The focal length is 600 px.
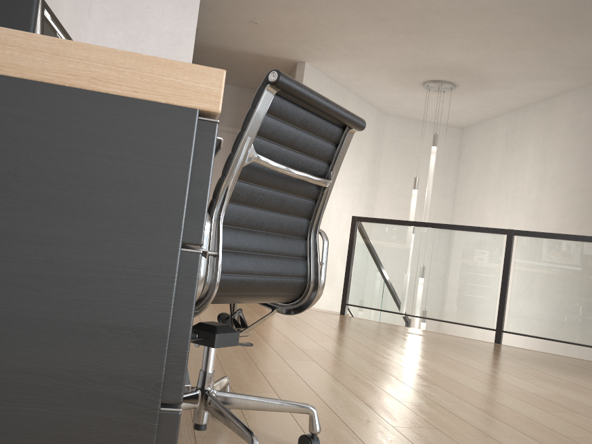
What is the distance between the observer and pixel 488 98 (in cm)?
727

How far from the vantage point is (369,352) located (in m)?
3.80

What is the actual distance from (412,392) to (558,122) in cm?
502

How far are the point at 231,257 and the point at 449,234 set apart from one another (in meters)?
4.34

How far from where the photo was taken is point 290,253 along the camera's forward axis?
5.62 ft

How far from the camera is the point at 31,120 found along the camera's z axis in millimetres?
536

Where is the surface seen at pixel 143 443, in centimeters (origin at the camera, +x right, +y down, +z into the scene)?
(-14, 20, 55)

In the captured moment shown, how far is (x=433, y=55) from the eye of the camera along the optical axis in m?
6.04

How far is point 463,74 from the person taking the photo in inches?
256

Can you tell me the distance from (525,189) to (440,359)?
3980 millimetres

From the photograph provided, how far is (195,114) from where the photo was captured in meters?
0.57

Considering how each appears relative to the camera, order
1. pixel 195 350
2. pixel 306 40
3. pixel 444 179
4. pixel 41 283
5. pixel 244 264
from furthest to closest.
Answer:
1. pixel 444 179
2. pixel 306 40
3. pixel 195 350
4. pixel 244 264
5. pixel 41 283

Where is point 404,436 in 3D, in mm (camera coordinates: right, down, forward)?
(370, 735, 2031)

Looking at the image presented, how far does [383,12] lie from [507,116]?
3313 mm

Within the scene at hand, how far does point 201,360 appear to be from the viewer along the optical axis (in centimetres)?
290

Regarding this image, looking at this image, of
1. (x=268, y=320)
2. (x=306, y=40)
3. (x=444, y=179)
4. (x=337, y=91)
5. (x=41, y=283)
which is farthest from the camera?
(x=444, y=179)

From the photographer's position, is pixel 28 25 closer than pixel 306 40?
Yes

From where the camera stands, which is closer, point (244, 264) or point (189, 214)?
point (189, 214)

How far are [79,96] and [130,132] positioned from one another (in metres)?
0.05

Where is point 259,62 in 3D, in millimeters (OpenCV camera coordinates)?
(-424, -1852, 7033)

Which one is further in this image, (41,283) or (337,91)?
(337,91)

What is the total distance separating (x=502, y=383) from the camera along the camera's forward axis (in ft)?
10.7

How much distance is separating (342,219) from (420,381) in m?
4.84
